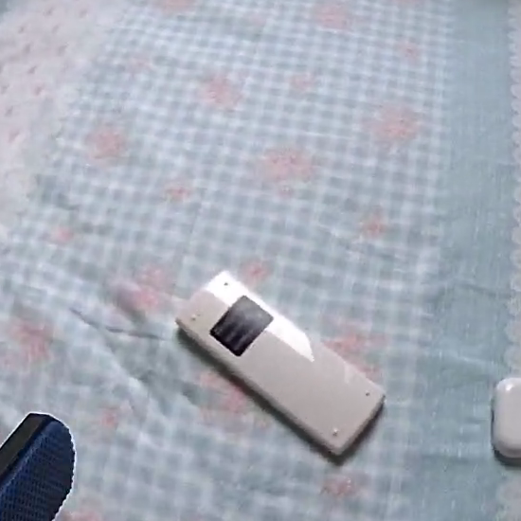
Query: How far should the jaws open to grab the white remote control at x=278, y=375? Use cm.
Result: I'd say 6.0 centimetres.
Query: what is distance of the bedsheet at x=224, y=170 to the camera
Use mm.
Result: I'd say 518 millimetres.
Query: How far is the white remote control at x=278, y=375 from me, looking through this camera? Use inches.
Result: 16.5 inches.
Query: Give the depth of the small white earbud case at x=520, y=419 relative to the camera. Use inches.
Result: 16.0 inches, roughly.
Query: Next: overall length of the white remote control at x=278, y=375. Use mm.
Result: 165 millimetres.
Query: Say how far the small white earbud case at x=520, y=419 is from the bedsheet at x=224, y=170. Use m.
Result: Estimated: 0.329 metres.
